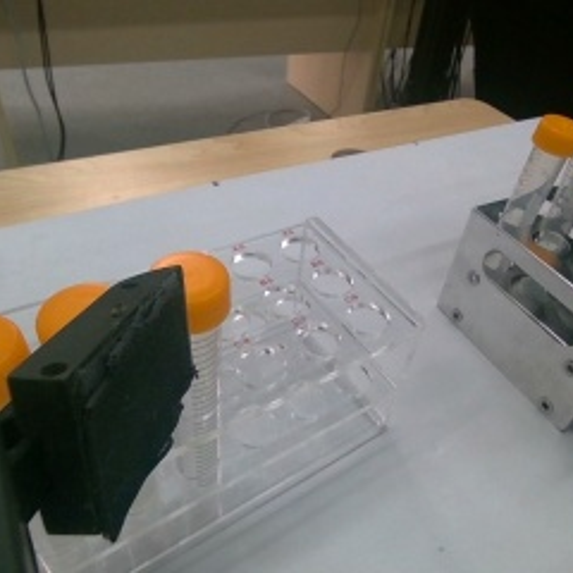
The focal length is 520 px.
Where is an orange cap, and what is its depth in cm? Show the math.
Pixel: (206, 273)
Endpoints: (181, 254), (221, 322)
Apparent size = √((221 − 181)² + (322 − 254)²) = 79 px
Physical size ≈ 2.1 cm
Distance from the camera = focal length × physical size ÷ apparent size = 520 × 2.1 ÷ 79 = 13.8 cm
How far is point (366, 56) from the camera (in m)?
1.722
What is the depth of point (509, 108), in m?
1.391
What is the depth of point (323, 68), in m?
2.032
